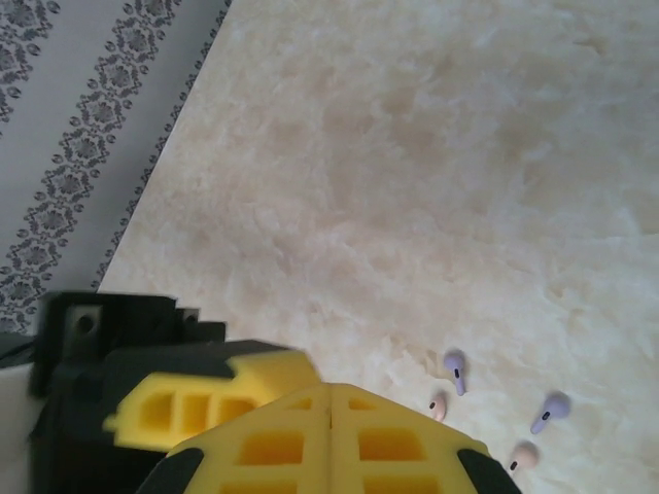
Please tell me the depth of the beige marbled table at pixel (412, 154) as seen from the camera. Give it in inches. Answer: Roughly 16.3 in.
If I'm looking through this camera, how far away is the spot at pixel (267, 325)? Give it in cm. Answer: Roughly 45.5 cm.
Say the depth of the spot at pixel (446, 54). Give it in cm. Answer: Roughly 42.1 cm.
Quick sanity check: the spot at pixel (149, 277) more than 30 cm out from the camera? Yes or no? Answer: Yes.
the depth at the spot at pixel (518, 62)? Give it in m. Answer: Roughly 0.381 m.
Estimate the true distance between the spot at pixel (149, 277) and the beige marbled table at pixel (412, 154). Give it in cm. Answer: Roughly 39.8 cm.
